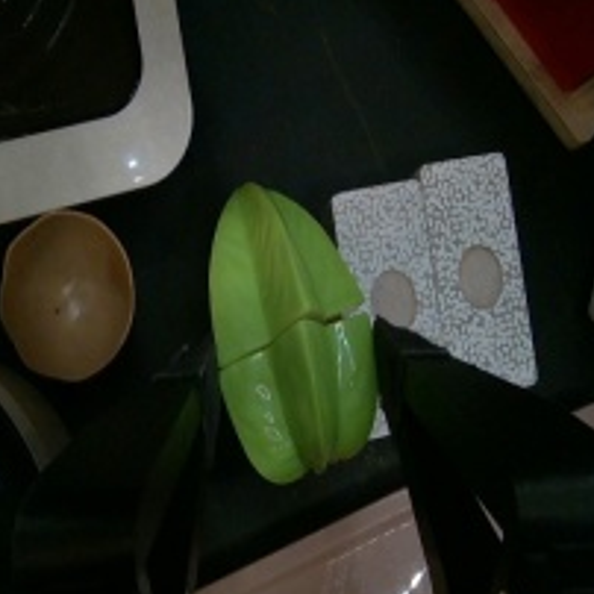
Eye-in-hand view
The surface at x=201, y=89 sits 199 mm from the camera.
The 3D distance between the surface at x=201, y=89 and the surface at x=257, y=489 comes to 131 mm.
Looking through the camera, the surface at x=257, y=489 is about 192 mm away.
The distance from the camera to the surface at x=321, y=192 exceeds that to the surface at x=69, y=586 by 149 mm.
The estimated distance from the surface at x=86, y=580 to the surface at x=69, y=586 is 2 mm.
